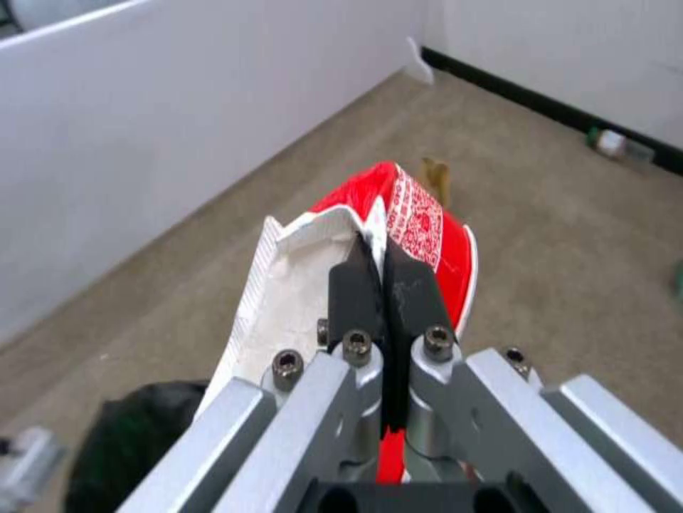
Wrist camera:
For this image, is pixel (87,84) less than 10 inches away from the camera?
no
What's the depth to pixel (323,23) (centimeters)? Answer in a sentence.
In this image, the depth of pixel (323,23) is roughly 104.7 centimeters.
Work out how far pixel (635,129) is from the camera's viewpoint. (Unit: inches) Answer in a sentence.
The camera sees pixel (635,129) at a depth of 41.2 inches.
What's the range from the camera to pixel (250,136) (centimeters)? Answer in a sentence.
Along the camera's viewing axis, pixel (250,136) is 99.9 centimeters out.
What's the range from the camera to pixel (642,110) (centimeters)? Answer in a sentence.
The distance between the lens and pixel (642,110) is 101.6 centimeters.
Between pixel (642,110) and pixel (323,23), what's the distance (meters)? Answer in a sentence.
Measured point to point, pixel (642,110) and pixel (323,23) are 0.969 meters apart.
